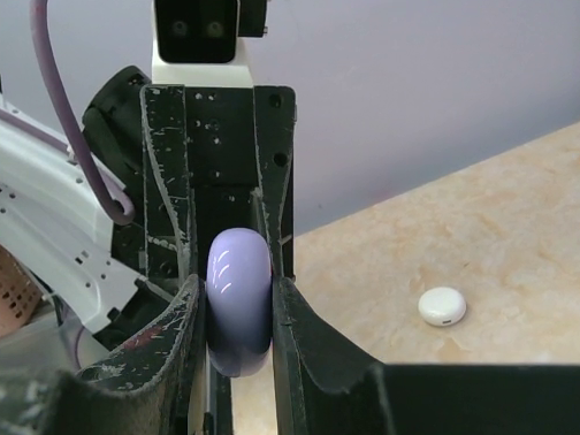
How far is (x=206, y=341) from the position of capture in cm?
12.8

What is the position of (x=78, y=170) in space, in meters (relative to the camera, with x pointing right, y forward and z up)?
(-0.175, 0.362, 0.039)

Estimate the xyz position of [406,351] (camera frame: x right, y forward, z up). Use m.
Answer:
(0.123, 0.486, -0.143)

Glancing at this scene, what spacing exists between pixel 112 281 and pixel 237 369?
0.367 meters

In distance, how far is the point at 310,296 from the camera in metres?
0.616

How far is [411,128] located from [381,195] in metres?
0.127

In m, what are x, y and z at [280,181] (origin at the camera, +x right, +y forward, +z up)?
(-0.005, 0.209, 0.017)

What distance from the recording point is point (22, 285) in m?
0.846

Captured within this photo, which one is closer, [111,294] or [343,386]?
[343,386]

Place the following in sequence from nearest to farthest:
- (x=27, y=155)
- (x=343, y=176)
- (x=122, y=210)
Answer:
(x=122, y=210)
(x=27, y=155)
(x=343, y=176)

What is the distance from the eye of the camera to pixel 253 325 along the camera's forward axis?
0.424 ft

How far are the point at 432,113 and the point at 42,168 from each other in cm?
61.4

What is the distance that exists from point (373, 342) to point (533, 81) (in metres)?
0.539

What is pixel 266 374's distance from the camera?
0.527 meters

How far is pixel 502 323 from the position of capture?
473 millimetres

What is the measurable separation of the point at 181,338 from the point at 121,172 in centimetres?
26.9

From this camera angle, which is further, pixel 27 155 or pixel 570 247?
pixel 570 247

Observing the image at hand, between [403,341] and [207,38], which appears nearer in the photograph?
[207,38]

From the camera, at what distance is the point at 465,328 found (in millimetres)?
484

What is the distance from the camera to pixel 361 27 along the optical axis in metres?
0.687

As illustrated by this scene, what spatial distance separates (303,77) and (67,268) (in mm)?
452

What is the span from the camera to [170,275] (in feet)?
0.695

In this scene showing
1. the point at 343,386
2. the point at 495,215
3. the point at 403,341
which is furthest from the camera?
the point at 495,215
